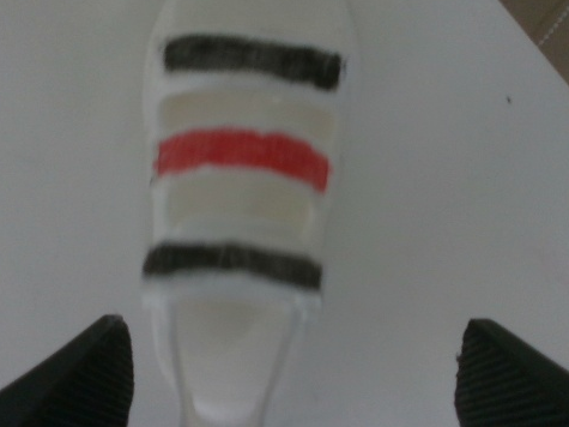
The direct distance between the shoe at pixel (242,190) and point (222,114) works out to 1.8 cm.
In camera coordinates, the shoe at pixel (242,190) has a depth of 11.8 cm.
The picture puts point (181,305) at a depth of 13.8 cm.
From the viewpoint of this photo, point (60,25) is 15.3 cm away.
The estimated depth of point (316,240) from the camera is 17.0 cm.
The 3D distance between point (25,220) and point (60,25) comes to 5.9 cm.
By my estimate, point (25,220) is 16.5 cm from the camera.
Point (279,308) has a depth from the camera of 14.5 cm.
